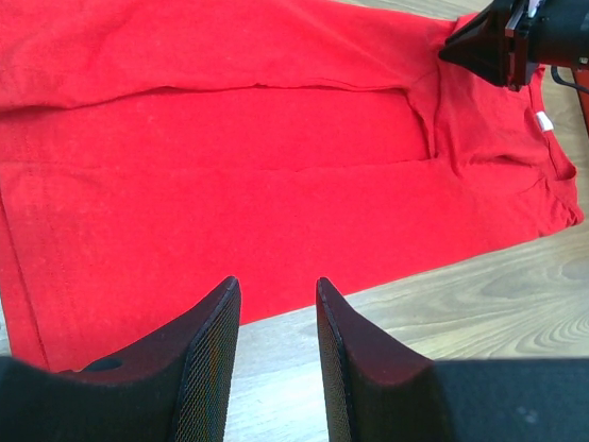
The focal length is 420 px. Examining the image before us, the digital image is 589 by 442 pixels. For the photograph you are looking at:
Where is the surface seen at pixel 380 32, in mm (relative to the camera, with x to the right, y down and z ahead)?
(85, -186, 416)

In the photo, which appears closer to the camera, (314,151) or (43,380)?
(43,380)

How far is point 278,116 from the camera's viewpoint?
34.5cm

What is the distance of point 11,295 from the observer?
230mm

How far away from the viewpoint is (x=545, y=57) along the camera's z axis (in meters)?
0.357

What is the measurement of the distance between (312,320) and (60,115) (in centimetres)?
22.6

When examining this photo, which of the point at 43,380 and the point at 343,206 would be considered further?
the point at 343,206

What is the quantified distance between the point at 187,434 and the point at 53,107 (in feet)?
0.828

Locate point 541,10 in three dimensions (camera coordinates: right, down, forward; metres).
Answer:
(0.202, -0.172, 0.342)

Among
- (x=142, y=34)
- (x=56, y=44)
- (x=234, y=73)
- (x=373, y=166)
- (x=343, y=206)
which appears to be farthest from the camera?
(x=373, y=166)

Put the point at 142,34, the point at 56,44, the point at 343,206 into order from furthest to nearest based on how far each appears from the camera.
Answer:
the point at 343,206, the point at 142,34, the point at 56,44

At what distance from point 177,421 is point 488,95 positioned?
51.7 cm

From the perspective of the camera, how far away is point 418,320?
0.378 meters

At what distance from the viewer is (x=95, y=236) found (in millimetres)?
256

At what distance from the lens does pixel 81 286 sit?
0.803 feet

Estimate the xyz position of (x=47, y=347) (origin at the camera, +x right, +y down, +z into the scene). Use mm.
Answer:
(-138, 71, 228)

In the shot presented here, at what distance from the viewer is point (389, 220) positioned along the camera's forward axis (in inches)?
14.79

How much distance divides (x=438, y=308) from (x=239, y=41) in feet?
0.969

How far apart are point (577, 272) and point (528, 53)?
1.032 ft

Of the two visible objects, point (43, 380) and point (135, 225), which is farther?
point (135, 225)

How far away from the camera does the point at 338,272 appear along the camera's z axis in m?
0.339

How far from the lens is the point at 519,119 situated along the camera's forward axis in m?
0.510

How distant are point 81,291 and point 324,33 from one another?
0.292 meters
